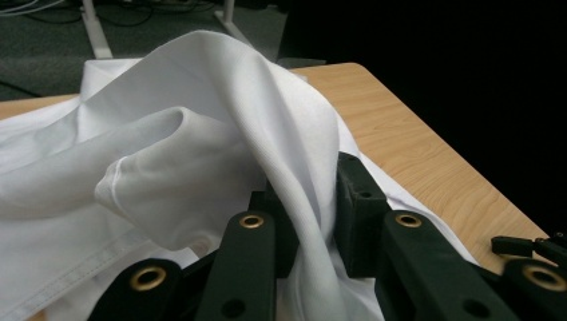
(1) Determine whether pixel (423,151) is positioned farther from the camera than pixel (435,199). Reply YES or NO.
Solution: YES
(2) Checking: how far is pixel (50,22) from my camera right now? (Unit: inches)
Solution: Close to 55.0 inches.
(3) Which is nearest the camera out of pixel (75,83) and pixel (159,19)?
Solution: Pixel (75,83) is the nearer one.
